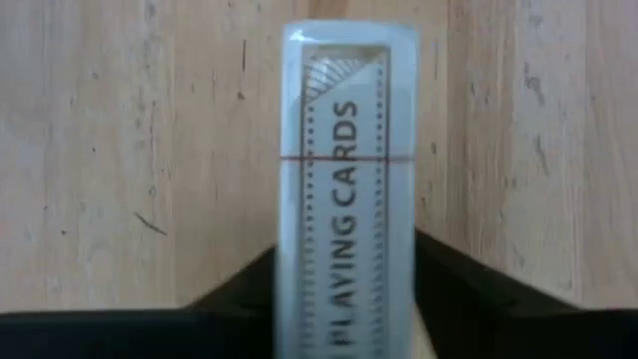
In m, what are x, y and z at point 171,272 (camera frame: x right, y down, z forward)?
(-0.050, 0.030, 0.107)

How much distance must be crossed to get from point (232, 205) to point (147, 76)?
0.050 meters

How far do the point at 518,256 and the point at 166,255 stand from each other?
115 millimetres

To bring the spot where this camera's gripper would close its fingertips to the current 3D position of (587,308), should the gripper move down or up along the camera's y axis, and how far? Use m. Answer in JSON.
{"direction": "down", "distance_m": 0.021}

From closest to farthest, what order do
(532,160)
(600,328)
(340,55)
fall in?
1. (600,328)
2. (340,55)
3. (532,160)

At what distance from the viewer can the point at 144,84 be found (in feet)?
0.337

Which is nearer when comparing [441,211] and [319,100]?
[319,100]

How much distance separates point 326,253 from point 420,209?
1.69 inches

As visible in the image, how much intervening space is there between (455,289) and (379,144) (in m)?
0.037

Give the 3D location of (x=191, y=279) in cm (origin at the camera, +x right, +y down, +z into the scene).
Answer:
(-4.3, 3.2, 10.7)

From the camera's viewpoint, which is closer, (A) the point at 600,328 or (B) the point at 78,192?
(A) the point at 600,328

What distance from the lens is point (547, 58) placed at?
0.319 ft

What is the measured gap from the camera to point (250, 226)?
0.105m

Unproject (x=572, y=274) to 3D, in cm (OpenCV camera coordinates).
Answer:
(8.0, 2.9, 10.2)

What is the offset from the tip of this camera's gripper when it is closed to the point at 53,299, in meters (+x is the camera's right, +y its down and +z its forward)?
(-0.102, 0.021, 0.000)

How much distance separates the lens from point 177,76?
0.102m

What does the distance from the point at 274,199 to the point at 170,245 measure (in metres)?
0.038

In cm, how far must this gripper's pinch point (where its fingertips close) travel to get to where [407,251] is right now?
3.7

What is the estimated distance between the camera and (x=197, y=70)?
0.102 metres

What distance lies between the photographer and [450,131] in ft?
0.329

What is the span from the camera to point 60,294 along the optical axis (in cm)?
10.9

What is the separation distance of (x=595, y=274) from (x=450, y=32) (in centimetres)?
8.9

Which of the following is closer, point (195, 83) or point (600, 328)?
point (600, 328)

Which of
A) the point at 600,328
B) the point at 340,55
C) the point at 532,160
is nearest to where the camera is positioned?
the point at 600,328

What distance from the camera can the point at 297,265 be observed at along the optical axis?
7.2 cm

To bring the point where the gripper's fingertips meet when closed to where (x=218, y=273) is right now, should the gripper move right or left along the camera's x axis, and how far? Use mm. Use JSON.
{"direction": "left", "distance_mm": 44}

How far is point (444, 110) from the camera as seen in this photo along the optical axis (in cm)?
10.0
